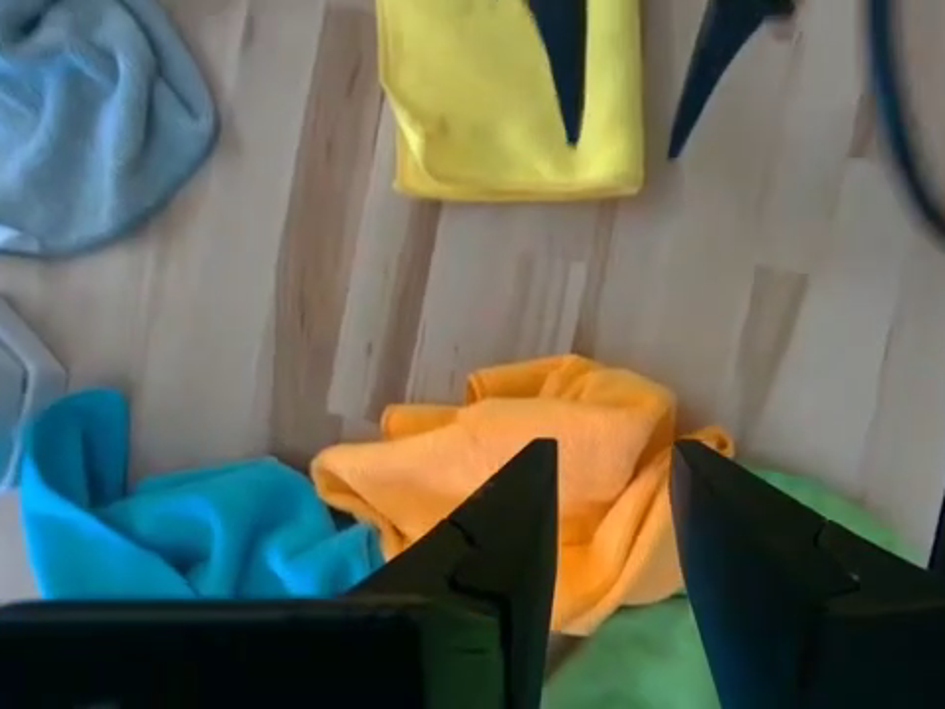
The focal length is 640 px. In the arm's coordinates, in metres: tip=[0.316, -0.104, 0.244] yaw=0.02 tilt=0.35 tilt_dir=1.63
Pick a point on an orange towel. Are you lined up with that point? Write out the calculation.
Orange towel: at (585, 416)
Where the gripper would land: (595, 402)
Offset right in the image: about -0.004 m
Offset up in the image: about -0.007 m
Image right, in the arm's axes = (cos(yaw), sin(yaw)) = (cos(0.02), sin(0.02)) = (1.000, 0.020)
Image up, in the arm's axes = (-sin(yaw), cos(yaw)) = (-0.020, 1.000)
Move = offset right * image right + offset up * image up = -0.004 * (1.000, 0.020) + (-0.007) * (-0.020, 1.000) = (-0.004, -0.007) m
Goal = tip + move = (0.316, -0.104) + (-0.004, -0.007) = (0.312, -0.111) m
Length of the move = sqrt((-0.004)^2 + (-0.007)^2) = 0.008 m
Lined up (within 0.02 m)? 0.008 < 0.02, so yes
